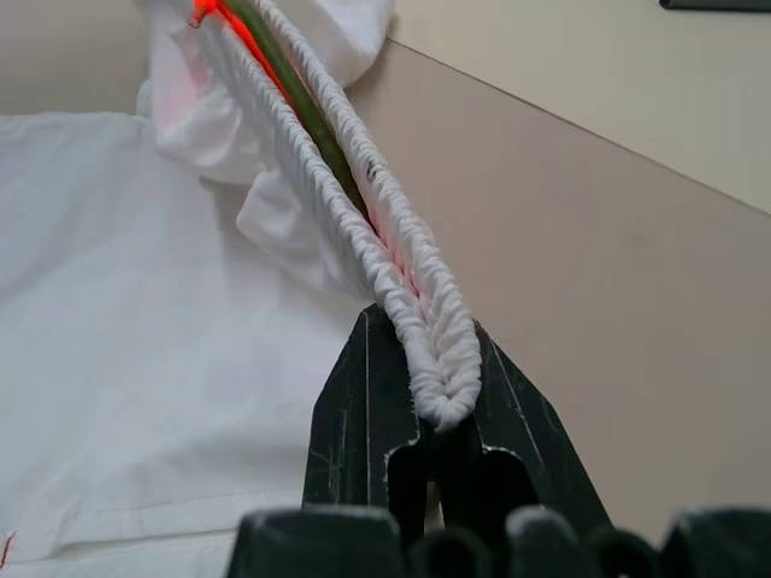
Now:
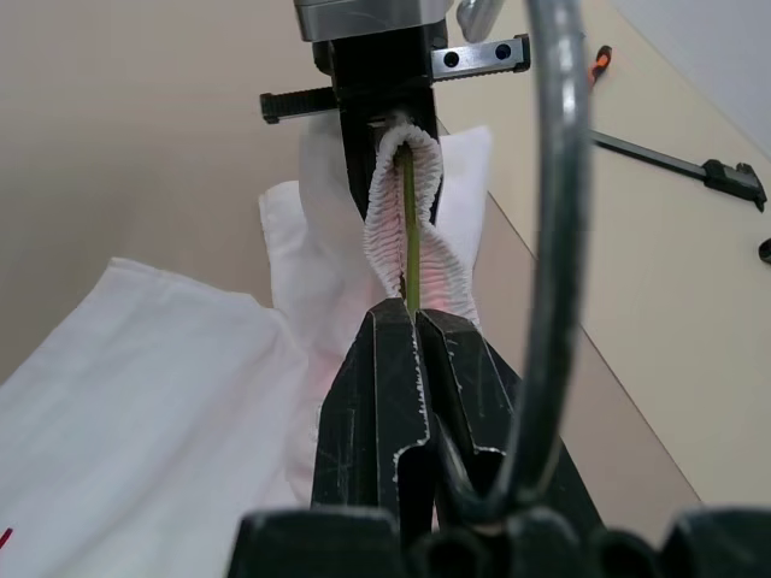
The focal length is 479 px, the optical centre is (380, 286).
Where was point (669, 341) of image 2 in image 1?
[573, 85]
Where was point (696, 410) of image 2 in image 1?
[622, 124]
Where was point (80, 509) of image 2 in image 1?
out of view
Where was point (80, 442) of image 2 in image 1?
out of view
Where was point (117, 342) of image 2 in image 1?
out of view
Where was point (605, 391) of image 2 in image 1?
[520, 135]
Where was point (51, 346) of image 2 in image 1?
out of view
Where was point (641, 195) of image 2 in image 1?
[505, 0]
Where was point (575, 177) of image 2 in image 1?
moved
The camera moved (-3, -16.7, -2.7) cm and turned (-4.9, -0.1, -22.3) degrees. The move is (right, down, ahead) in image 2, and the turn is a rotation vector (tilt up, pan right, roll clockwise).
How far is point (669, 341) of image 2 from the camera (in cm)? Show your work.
Same point in image 1: (573, 85)
Lens distortion: small
Corrected for the turn = (573, 85) rotated by (4.9, 0.1, 22.3) degrees = (652, 129)
Parallax in y = 129 - 341 = -212 px
Pixels from centre = 129 - 286 = -157 px
Depth = (focal length * move down - pixels from centre * move ahead) / parallax = (479 * (-16.7) - (-157) * (-2.7)) / (-212) = (-7999.3 - 423.9) / (-212) = -8423.2 / (-212) = 39.7 cm
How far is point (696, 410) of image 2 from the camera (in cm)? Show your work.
Same point in image 1: (622, 124)
Lens distortion: small
Corrected for the turn = (622, 124) rotated by (4.9, 0.1, 22.3) degrees = (681, 186)
Parallax in y = 186 - 410 = -224 px
Pixels from centre = 186 - 286 = -100 px
Depth = (focal length * move down - pixels from centre * move ahead) / parallax = (479 * (-16.7) - (-100) * (-2.7)) / (-224) = (-7999.3 - 270) / (-224) = -8269.3 / (-224) = 36.9 cm
